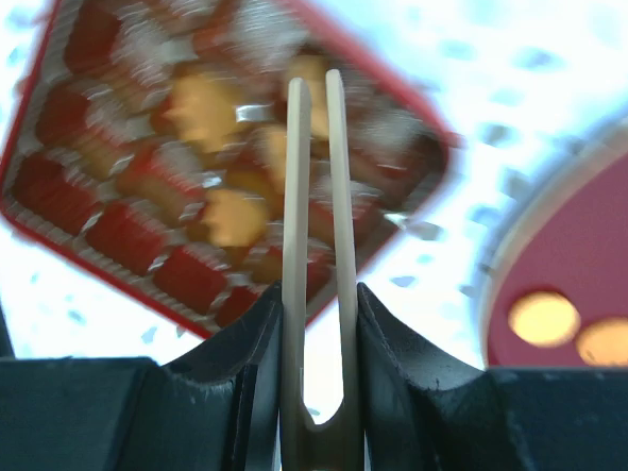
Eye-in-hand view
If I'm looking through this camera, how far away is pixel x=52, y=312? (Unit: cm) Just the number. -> 34.2
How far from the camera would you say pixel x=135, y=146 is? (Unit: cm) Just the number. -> 23.8
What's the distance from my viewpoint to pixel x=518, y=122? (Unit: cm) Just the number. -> 22.6
